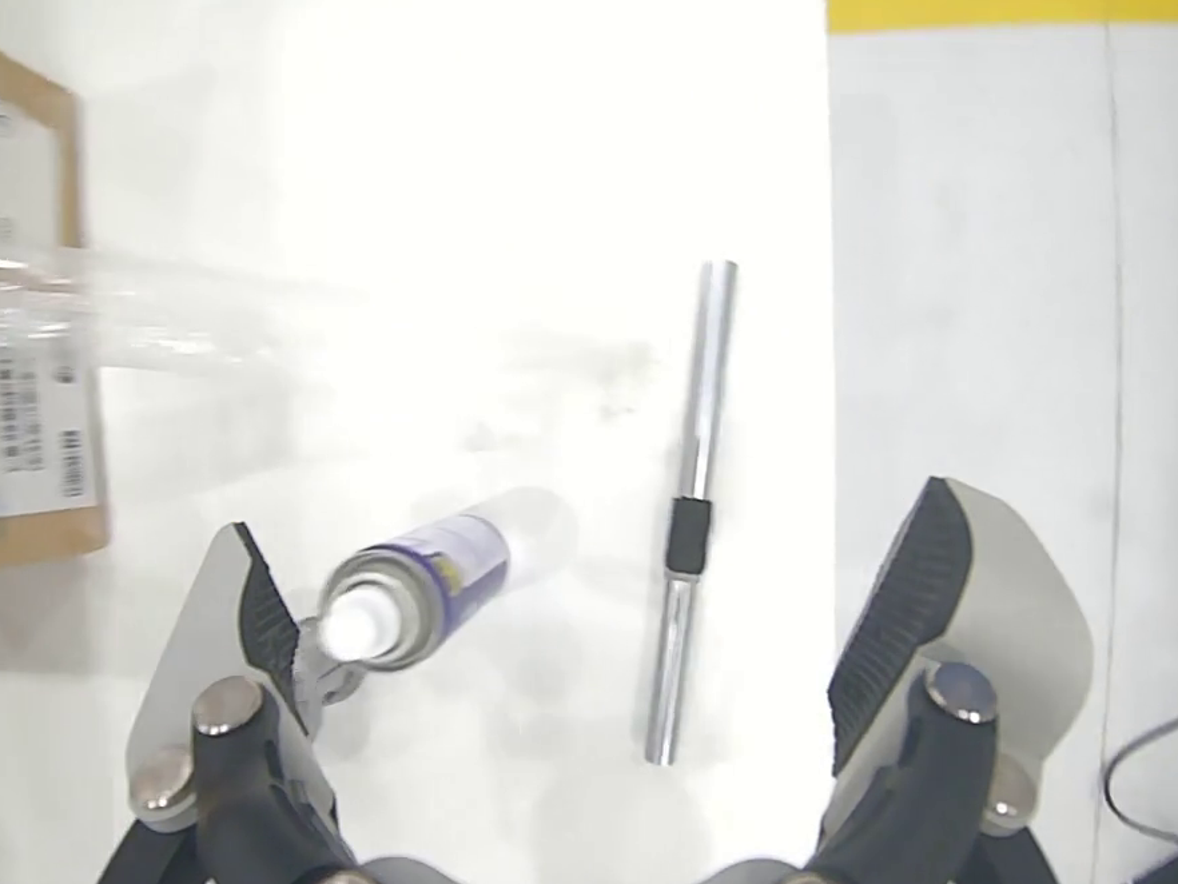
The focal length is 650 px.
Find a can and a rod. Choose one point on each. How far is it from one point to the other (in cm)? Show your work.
Can: pixel (428, 581), depth ≈ 21.9 cm
Rod: pixel (696, 510), depth ≈ 28.0 cm
Offset in the image plane ≈ 10.1 cm
Depth offset = 28.0 − 21.9 = 6.1 cm
Distance = √(offset in the image plane² + depth offset²) = √(10.1² + 6.1²) = 11.8 cm
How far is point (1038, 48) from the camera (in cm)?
82.0
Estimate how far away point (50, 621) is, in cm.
34.7
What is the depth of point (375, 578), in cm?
21.2
